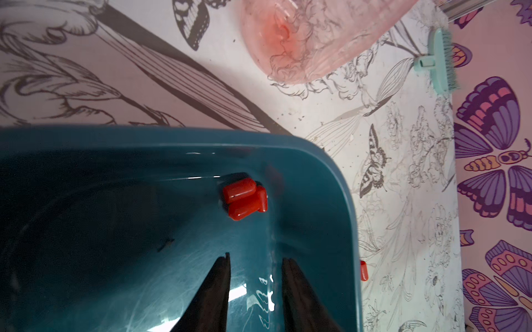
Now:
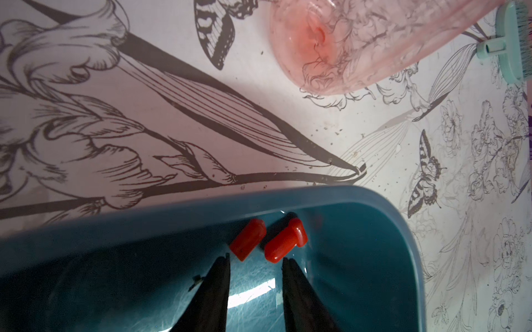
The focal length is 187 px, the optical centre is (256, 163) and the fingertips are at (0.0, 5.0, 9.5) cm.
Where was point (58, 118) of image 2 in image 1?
[32, 75]
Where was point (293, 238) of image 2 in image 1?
[256, 201]
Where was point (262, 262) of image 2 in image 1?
[229, 228]
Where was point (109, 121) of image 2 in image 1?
[85, 84]
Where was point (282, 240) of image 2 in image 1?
[246, 202]
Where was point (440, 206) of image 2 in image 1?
[386, 190]
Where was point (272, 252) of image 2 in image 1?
[235, 210]
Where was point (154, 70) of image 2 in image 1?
[132, 42]
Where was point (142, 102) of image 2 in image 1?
[119, 70]
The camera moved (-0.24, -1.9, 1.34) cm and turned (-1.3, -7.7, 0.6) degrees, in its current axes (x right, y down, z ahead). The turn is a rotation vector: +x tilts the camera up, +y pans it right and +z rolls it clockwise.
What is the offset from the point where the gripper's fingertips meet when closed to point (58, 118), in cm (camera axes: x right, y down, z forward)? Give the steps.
Match in image 1: (32, 75)
Lens distortion: small
Without the rotation = (32, 75) rotated by (1.3, 7.7, -0.6) degrees = (82, 84)
Disparity in y = 84 - 118 = -34 px
Pixels from centre = 84 - 163 = -79 px
Depth = (focal length · move down - pixels from centre · move ahead) / disparity = (187 · (-1.9) - (-79) · 1.34) / (-34) = (-355.3 - (-105.86)) / (-34) = -249.44 / (-34) = 7.3 cm
Right of the camera = (x - centre x) · depth / focal length = (58 - 256) · 7.3 / 187 = -7.7 cm
Down from the camera = (y - centre y) · depth / focal length = (118 - 163) · 7.3 / 187 = -1.8 cm
Offset = (right, down, depth) - fingertips = (-7.7, -1.8, 7.3) - (0.0, 5.0, 9.5) = (-7.7, -6.8, -2.2) cm
Between the fingers? no
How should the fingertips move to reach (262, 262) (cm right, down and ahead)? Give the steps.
Match in image 1: (229, 228)
Lens distortion: small
Without the rotation = (229, 228) rotated by (1.3, 7.7, -0.6) degrees = (255, 223)
Disparity in y = 223 - 262 = -39 px
Pixels from centre = 223 - 163 = 60 px
Depth = (focal length · move down - pixels from centre · move ahead) / disparity = (187 · (-1.9) - 60 · 1.34) / (-39) = (-355.3 - 80.4) / (-39) = -435.7 / (-39) = 11.2 cm
Right of the camera ≈ 0.4 cm
Down from the camera ≈ 5.6 cm
Offset = (right, down, depth) - fingertips = (0.4, 5.6, 11.2) - (0.0, 5.0, 9.5) = (0.4, 0.6, 1.7) cm
Between the fingers? maybe
